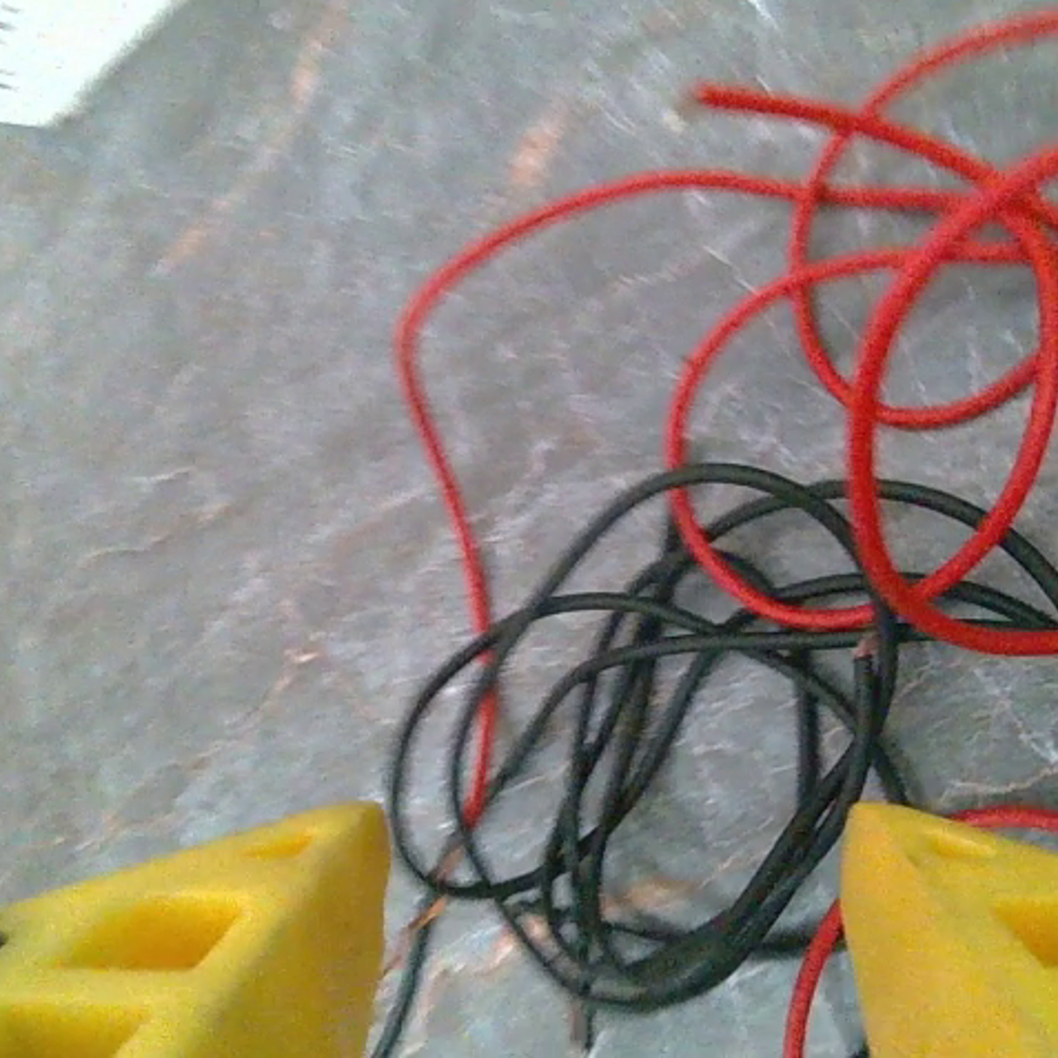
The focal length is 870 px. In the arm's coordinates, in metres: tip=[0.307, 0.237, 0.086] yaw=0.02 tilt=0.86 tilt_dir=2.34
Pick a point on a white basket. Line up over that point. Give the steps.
White basket: at (7, 58)
Spot straight below the gripper: (837, 776)
Error right in the picture ≈ -0.298 m
Error up in the picture ≈ 0.235 m
Picture right, in the arm's axes = (cos(yaw), sin(yaw)) = (cos(0.02), sin(0.02)) = (1.000, 0.020)
Picture up, in the arm's axes = (-sin(yaw), cos(yaw)) = (-0.020, 1.000)
Move = error right × picture right + error up × picture up = -0.298 × (1.000, 0.020) + 0.235 × (-0.020, 1.000) = (-0.303, 0.229) m
Target = tip + move = (0.307, 0.237) + (-0.303, 0.229) = (0.004, 0.466) m
Distance to move = √((-0.303)² + 0.229²) = 0.380 m
Lined up already (within 0.02 m)? 0.380 ≥ 0.02, so no
